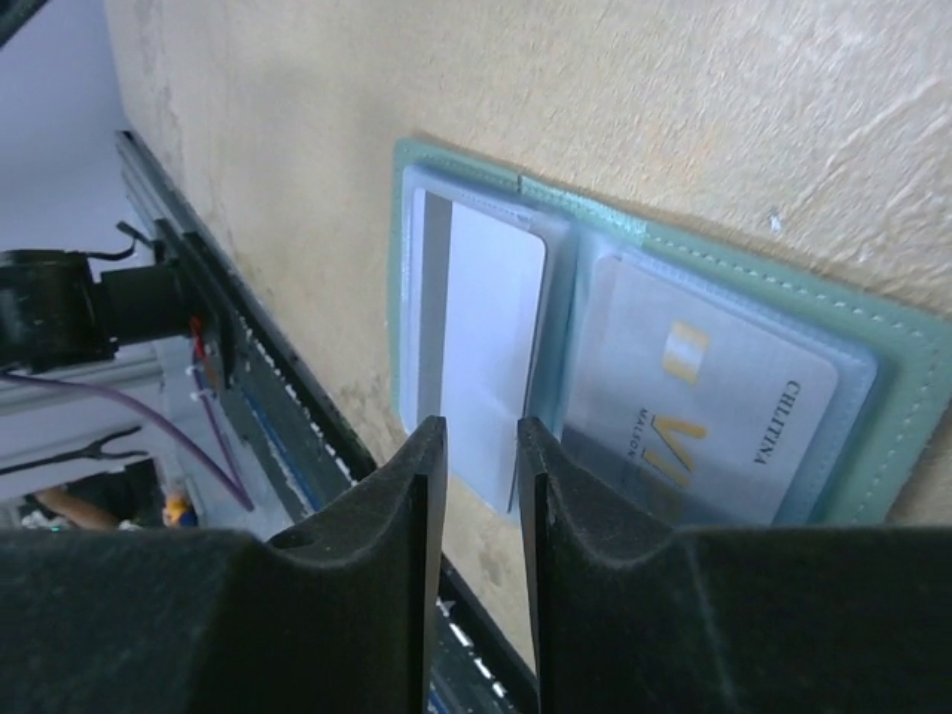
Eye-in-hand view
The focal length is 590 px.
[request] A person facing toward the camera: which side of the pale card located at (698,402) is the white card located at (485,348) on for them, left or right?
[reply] Right
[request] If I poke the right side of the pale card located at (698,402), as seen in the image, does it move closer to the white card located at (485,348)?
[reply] Yes
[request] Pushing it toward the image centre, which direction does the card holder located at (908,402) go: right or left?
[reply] Left
